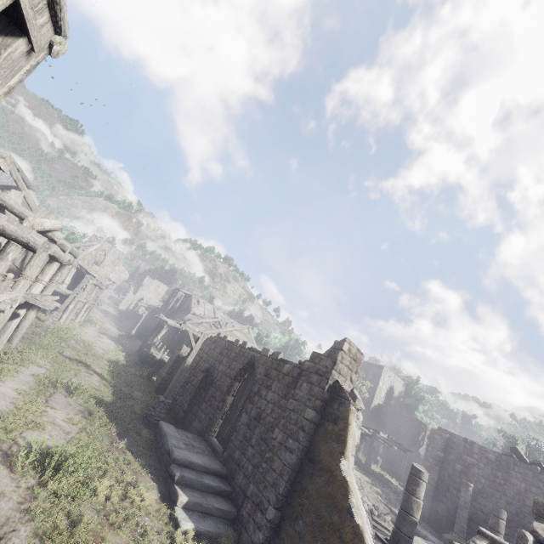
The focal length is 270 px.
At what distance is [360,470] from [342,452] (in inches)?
726

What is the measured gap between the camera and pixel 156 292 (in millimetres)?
74125

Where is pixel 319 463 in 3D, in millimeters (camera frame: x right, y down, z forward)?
(1390, 5649, 8016)

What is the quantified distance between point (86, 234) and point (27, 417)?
52791 mm

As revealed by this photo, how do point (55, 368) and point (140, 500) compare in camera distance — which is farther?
point (55, 368)

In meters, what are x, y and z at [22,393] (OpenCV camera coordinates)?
(-8.25, 4.03, 8.99)

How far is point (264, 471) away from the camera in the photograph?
890cm

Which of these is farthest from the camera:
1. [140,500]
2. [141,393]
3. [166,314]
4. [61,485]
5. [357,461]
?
[166,314]

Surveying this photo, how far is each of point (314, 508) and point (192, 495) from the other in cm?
384

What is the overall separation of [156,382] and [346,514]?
16.8m

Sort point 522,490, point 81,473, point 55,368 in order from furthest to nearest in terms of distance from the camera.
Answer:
point 522,490, point 55,368, point 81,473

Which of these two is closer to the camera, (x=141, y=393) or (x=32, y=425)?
(x=32, y=425)

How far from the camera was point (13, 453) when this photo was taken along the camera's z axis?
6.50 meters

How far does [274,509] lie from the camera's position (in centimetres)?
791

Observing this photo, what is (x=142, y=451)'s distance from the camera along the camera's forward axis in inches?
395

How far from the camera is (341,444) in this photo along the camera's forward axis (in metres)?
7.88

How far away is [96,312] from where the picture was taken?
159 feet

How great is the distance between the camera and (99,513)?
6.52 metres

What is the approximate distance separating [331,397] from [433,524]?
20558 mm

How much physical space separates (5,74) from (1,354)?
451 inches

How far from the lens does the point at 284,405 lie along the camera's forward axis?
10359mm

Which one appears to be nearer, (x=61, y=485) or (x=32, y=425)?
(x=61, y=485)

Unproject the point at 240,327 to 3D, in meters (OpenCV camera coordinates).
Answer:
(-3.35, 5.85, 28.58)
